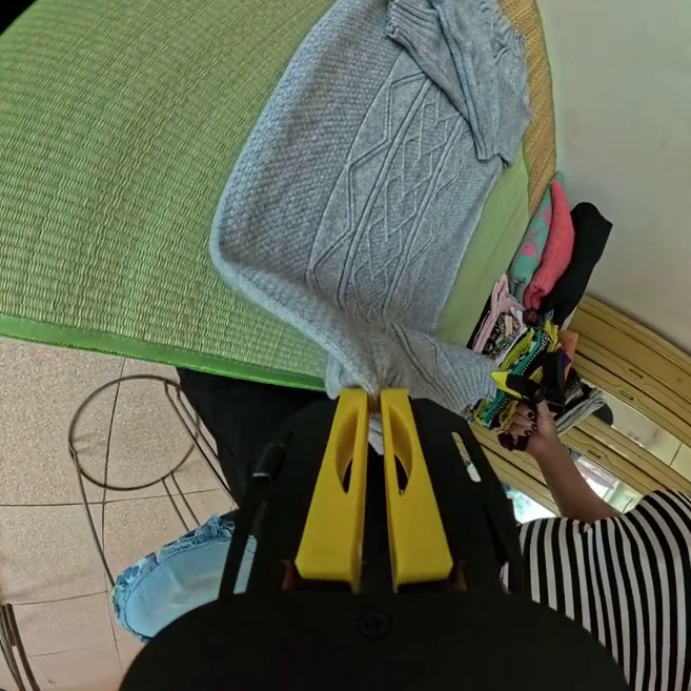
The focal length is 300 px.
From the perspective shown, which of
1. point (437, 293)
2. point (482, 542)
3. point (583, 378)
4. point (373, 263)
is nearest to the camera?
point (482, 542)

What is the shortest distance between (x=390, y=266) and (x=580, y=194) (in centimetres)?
79.5

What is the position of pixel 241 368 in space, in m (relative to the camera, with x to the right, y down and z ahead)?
(-0.088, 0.017, 0.244)

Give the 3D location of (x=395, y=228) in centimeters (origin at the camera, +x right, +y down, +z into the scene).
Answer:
(5.2, -12.7, 30.9)

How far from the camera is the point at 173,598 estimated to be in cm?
27.5

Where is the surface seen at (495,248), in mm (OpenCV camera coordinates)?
(297, -207, 545)

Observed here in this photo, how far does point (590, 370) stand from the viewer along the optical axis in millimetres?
972

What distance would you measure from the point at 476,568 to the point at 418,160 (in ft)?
1.143

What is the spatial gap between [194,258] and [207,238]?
0.053 feet

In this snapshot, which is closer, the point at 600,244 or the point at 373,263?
the point at 373,263

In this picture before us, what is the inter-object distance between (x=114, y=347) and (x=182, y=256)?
73 mm

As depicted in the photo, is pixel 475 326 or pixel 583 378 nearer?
pixel 475 326

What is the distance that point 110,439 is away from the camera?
0.563m

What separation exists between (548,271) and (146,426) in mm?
1051

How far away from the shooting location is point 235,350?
0.234m

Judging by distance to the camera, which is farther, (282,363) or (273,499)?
(282,363)

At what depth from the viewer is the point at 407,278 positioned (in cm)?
36.0

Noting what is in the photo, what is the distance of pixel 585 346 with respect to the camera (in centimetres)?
100.7

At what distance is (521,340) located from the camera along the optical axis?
0.636 metres

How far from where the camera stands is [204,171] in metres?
0.166

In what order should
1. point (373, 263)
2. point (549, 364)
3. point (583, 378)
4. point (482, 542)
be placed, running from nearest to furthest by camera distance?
point (482, 542) < point (373, 263) < point (549, 364) < point (583, 378)

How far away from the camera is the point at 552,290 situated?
635 mm

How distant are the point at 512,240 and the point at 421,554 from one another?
0.720 meters
